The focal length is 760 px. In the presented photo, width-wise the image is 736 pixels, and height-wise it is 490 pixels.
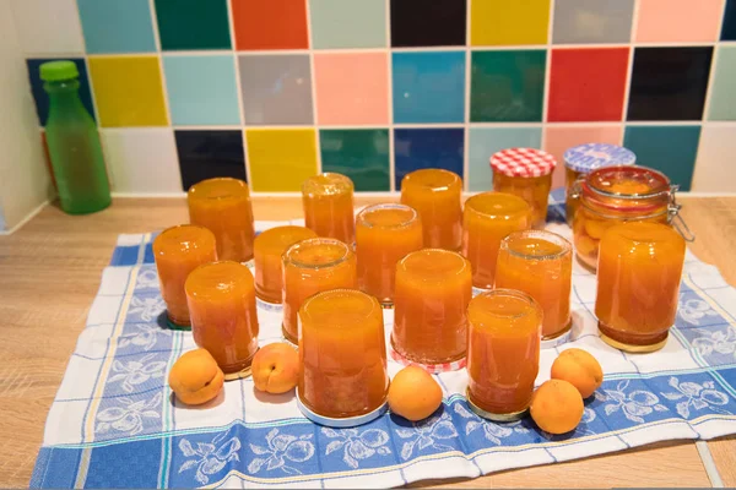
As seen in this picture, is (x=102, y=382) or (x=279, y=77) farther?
(x=279, y=77)

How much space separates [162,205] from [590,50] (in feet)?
2.96

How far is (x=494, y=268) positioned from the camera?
119cm

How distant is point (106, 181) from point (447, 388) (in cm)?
92

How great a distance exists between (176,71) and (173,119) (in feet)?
0.32

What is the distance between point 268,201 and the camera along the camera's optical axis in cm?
158

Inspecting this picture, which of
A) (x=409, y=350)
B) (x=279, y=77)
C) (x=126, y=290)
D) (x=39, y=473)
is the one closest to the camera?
(x=39, y=473)

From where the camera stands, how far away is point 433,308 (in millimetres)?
1009

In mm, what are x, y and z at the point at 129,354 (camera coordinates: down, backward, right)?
(158, -1090, -342)

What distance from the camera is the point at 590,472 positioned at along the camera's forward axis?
0.87 meters

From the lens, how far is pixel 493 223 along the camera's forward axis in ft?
3.86

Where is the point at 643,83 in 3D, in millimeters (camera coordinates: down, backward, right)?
(-304, -1431, 519)

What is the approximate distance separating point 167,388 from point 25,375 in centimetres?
22

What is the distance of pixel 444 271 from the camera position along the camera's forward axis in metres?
1.03

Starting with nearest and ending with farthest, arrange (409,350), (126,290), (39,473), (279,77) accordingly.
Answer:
(39,473)
(409,350)
(126,290)
(279,77)

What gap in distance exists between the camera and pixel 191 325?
3.49 feet

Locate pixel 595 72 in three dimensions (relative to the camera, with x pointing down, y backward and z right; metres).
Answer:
(-0.32, -1.43, 0.43)

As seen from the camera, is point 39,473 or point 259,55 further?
point 259,55

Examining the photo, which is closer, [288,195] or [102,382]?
[102,382]

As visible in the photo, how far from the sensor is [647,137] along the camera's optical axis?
1477mm

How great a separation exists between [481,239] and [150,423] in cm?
56

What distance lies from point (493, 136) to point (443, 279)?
568 millimetres

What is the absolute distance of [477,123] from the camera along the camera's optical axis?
148 centimetres
